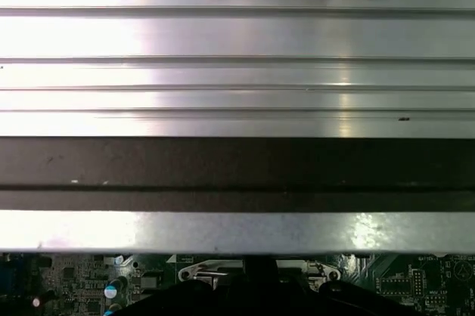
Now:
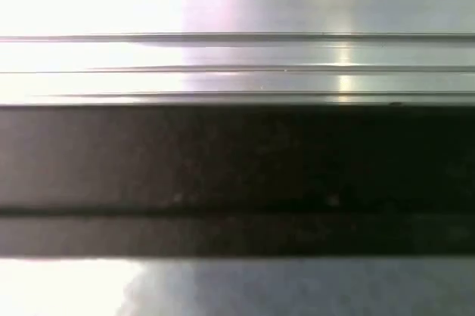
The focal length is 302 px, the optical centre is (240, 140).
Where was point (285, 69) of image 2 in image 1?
[300, 89]
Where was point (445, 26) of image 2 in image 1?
[445, 50]
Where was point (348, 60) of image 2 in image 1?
[357, 81]
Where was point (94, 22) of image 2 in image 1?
[129, 46]
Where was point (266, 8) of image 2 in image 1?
[283, 34]
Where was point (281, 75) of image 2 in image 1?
[297, 94]
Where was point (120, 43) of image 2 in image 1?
[151, 65]
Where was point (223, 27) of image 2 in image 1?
[244, 51]
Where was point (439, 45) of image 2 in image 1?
[440, 67]
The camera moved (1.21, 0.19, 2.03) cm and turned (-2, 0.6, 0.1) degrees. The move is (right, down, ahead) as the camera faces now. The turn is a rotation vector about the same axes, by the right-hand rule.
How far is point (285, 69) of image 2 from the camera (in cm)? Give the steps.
Same point in image 1: (300, 89)
Lens distortion: small
Corrected for the turn = (300, 89) rotated by (2, -0.6, -0.1) degrees = (297, 78)
Shift in x = 297 - 285 = 12 px
Pixels from centre = 297 - 240 = 57 px
Depth = (focal length · move right - pixels from centre · move ahead) / shift = (302 · 1.21 - 57 · 2.03) / 12 = (365.42 - 115.71) / 12 = 249.71 / 12 = 20.8 cm
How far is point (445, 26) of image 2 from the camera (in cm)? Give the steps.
Same point in image 1: (445, 50)
Lens distortion: small
Corrected for the turn = (445, 50) rotated by (2, -0.6, -0.1) degrees = (442, 39)
Shift in y = 39 - 26 = 13 px
Pixels from centre = 39 - 140 = -101 px
Depth = (focal length · move down - pixels from centre · move ahead) / shift = (302 · 0.19 - (-101) · 2.03) / 13 = (57.38 - (-205.03)) / 13 = 262.41 / 13 = 20.2 cm
